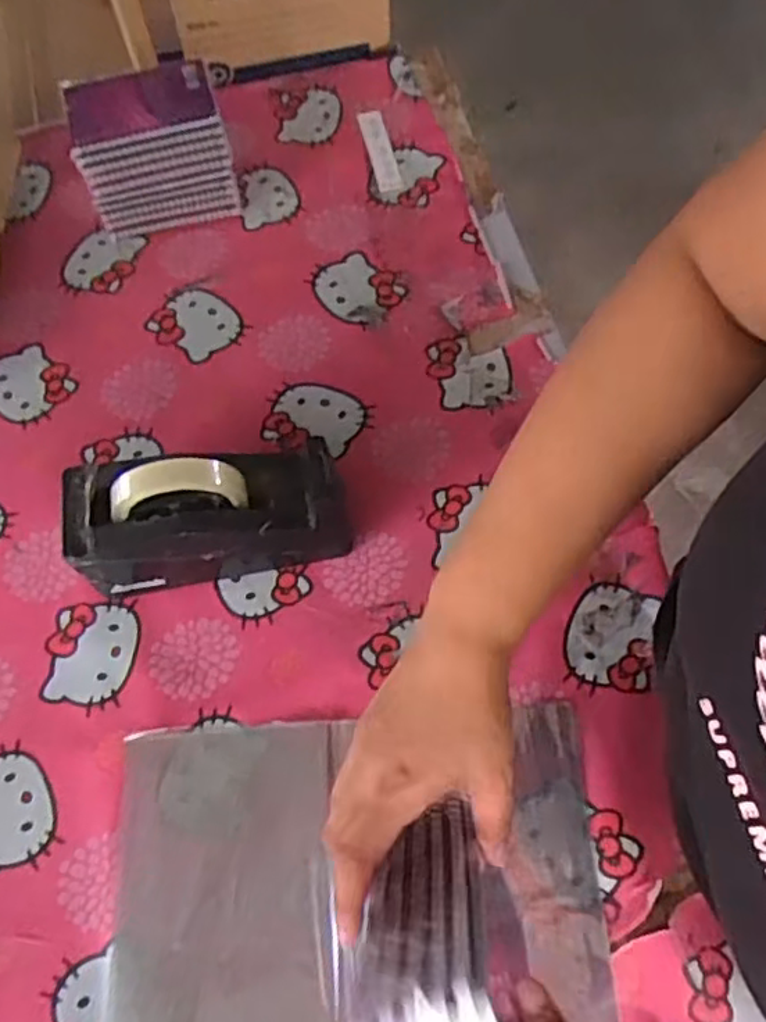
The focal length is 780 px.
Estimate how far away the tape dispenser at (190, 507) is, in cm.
59.1
